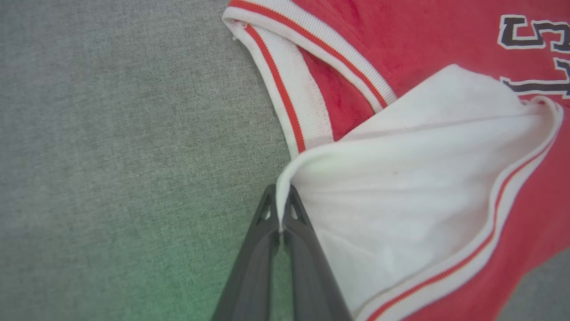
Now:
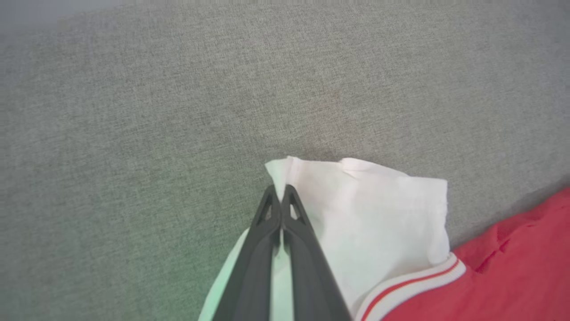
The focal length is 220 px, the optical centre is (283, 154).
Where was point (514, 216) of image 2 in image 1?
out of view
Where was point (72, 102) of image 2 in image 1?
out of view
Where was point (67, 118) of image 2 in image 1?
out of view
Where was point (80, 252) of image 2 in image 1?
out of view
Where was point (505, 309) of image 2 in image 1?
out of view
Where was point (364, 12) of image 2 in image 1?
out of view
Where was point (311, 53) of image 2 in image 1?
out of view
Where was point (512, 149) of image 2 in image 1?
out of view
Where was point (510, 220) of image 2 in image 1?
out of view
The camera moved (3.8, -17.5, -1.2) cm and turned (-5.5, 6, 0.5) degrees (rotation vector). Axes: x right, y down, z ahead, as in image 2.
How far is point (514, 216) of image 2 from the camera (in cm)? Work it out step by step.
In image 1: out of view, so can't triangulate
Depth by eye ≈ 15.8 cm
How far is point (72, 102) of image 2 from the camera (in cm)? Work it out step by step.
In image 1: out of view, so can't triangulate
Depth by eye ≈ 12.6 cm
